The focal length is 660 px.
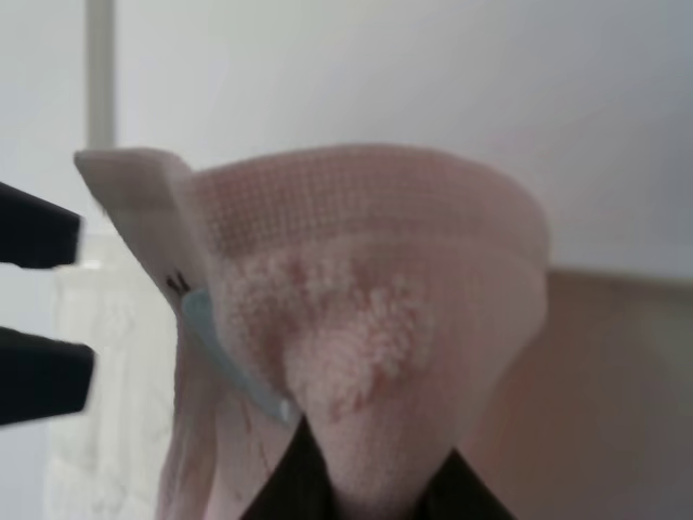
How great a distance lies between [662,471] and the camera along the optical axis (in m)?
0.162

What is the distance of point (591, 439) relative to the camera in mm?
173

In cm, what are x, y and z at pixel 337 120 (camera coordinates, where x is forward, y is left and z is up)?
(22.4, 0.4, 4.8)

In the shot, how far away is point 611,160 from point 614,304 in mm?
37

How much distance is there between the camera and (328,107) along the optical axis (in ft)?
0.743

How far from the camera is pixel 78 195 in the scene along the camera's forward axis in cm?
34.8

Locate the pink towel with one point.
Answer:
(368, 314)

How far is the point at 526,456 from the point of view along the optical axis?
186mm

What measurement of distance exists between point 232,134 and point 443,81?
9.9cm

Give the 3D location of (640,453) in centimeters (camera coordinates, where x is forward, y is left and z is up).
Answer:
(16.5, -7.3, -4.7)

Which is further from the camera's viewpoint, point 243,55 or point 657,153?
point 243,55

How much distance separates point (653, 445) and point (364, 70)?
0.452 ft

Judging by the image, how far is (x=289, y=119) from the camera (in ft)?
0.786

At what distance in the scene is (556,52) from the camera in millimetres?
174

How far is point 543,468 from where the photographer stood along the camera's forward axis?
0.183 metres

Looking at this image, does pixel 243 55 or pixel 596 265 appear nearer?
pixel 596 265

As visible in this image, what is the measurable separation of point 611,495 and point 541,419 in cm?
2.5
